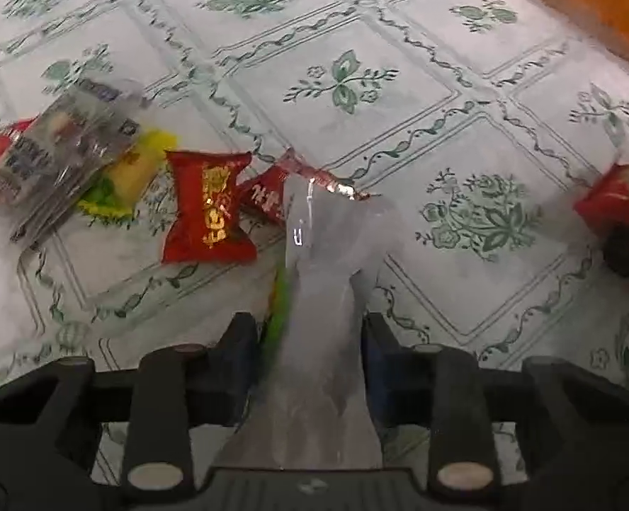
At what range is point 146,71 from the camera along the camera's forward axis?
0.236 m

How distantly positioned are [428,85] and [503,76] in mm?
40

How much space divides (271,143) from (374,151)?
0.042 metres

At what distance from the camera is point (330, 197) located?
16.5 cm

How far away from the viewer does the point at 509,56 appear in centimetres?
24.1

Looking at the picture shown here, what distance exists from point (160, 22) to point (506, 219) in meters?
0.200

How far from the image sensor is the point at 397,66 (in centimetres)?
23.8

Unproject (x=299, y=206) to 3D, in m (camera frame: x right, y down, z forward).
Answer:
(-0.005, -0.015, 0.163)

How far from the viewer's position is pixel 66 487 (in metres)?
0.058

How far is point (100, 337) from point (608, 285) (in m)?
0.188

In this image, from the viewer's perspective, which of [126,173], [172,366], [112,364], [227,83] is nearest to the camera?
[172,366]

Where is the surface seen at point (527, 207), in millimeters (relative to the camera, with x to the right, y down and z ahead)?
(85, -18, 199)

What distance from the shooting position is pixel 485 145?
0.704ft

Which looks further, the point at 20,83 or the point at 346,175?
the point at 20,83

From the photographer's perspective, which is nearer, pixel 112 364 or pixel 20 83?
pixel 112 364

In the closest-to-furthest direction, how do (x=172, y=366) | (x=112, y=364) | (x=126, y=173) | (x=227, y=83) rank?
(x=172, y=366) → (x=112, y=364) → (x=126, y=173) → (x=227, y=83)

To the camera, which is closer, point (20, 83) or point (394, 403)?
point (394, 403)

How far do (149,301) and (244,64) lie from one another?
0.403 ft

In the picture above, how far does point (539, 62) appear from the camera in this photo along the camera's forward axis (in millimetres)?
239

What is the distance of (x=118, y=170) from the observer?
0.194m

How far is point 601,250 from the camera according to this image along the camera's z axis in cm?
18.9

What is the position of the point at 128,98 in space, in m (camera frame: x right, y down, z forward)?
(-0.072, -0.059, 0.190)

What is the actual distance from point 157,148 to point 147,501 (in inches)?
6.54
